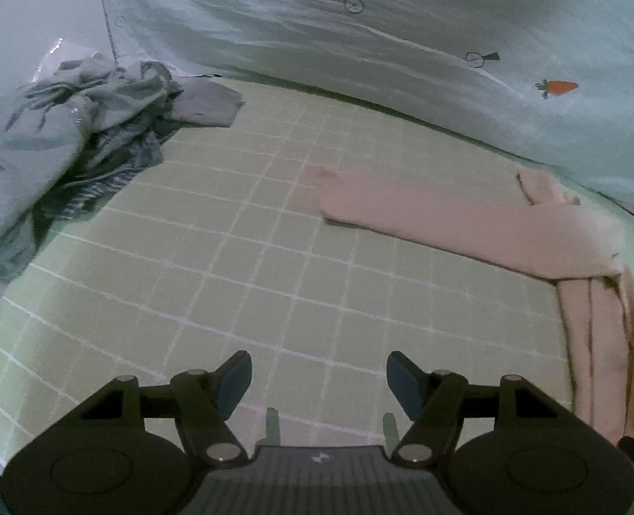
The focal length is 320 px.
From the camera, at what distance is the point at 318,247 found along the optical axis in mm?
301

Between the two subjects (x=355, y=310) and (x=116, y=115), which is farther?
(x=116, y=115)

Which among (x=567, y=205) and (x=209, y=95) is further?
(x=209, y=95)

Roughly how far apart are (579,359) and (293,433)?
0.309 meters

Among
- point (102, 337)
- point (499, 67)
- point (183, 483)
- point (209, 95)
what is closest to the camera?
point (183, 483)

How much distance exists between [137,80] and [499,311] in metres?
0.504

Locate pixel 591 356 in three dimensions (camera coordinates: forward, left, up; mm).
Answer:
(250, -311, -108)

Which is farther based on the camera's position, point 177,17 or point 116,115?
point 177,17

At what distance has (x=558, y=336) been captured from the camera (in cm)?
26.6

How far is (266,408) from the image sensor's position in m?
0.203

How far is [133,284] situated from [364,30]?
466mm

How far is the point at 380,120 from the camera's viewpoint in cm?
49.3

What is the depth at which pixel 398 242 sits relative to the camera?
0.319 metres

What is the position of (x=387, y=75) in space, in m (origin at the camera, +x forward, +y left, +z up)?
(0.453, -0.112, 0.297)

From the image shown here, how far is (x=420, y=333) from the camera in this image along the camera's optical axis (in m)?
0.255

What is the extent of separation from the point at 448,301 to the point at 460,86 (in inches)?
14.11

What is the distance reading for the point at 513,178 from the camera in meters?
0.452

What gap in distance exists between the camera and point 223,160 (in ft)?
1.226

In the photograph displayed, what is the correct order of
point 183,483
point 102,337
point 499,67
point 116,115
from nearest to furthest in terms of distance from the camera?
point 183,483, point 102,337, point 116,115, point 499,67

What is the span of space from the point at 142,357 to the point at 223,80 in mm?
549

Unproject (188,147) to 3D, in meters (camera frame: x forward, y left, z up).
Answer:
(0.386, 0.172, 0.147)

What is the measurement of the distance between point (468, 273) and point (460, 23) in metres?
0.361

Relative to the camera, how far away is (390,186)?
377 mm
